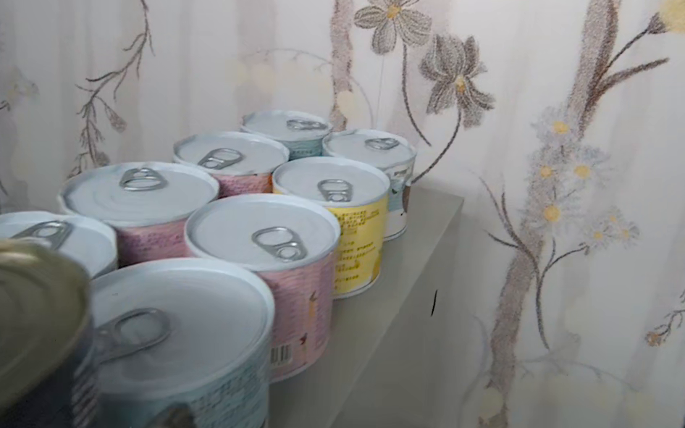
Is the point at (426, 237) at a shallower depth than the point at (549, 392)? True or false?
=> True
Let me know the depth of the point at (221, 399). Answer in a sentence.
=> Along the camera's viewing axis, the point at (221, 399) is 186 millimeters out.
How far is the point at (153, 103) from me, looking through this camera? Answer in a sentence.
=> From the viewpoint of this photo, the point at (153, 103) is 725 millimeters away.
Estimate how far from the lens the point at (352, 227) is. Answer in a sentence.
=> From the viewpoint of this photo, the point at (352, 227) is 305 millimeters away.
